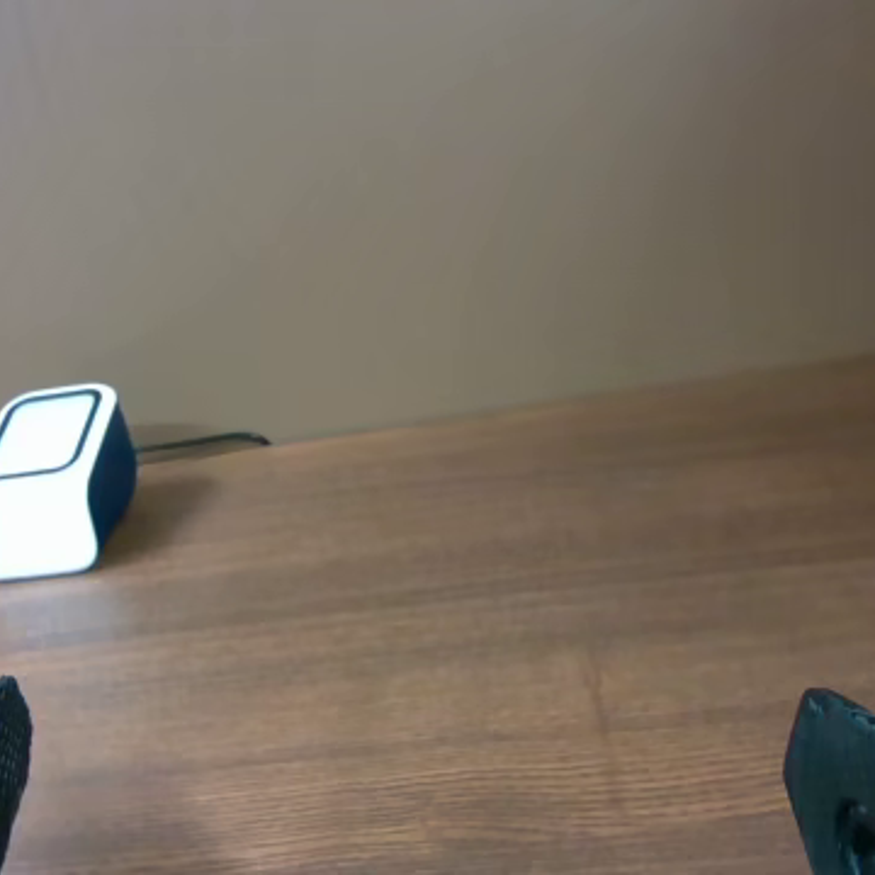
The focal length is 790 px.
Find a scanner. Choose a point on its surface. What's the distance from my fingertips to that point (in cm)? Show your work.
Where the fingertips would meet: pixel (407, 724), depth ≈ 9.5 cm
Scanner: pixel (47, 477), depth ≈ 49.6 cm
Forward = object depth − fingertip depth = 49.6 − 9.5 = 40.1 cm
Right of the fingertips ≈ -22.7 cm
Down from the fingertips ≈ -0.8 cm
Distance = √(forward² + right² + down²) = √(40.1² + (-22.7)² + (-0.8)²) = 46.1 cm
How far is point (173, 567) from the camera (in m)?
0.494
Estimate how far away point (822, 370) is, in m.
0.602
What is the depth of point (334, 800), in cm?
31.5
